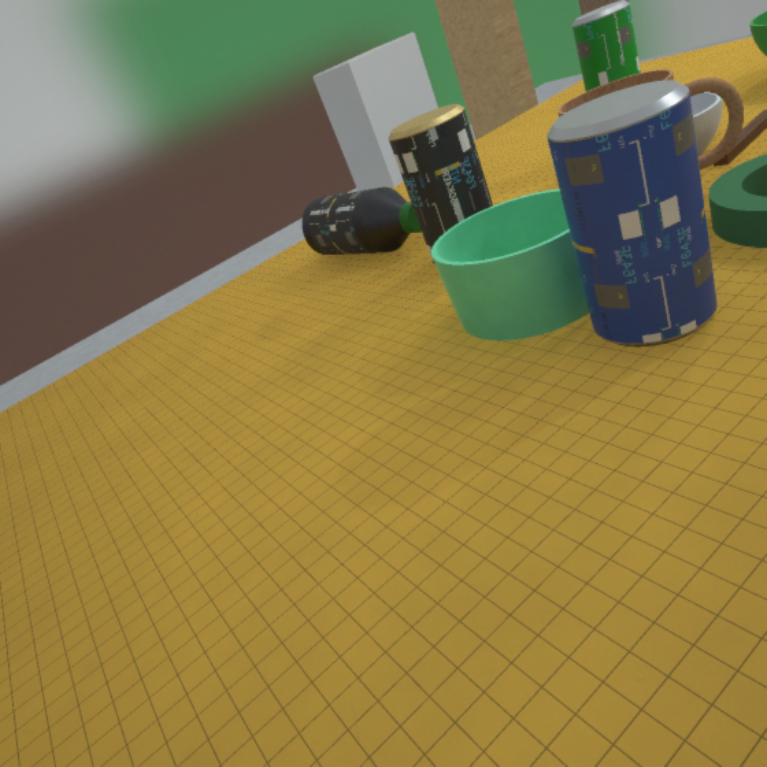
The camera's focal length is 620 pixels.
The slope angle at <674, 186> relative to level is 90°.
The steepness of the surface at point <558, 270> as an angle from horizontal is 87°.
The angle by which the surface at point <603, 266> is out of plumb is 0°.
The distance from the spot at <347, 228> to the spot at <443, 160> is 17.0 centimetres.
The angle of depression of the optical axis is 27°.
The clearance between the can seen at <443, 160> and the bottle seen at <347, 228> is 3.0 centimetres.
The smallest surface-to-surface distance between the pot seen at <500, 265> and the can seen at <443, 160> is 5.6 centimetres.
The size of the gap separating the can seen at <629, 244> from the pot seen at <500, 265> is 0.6 centimetres.
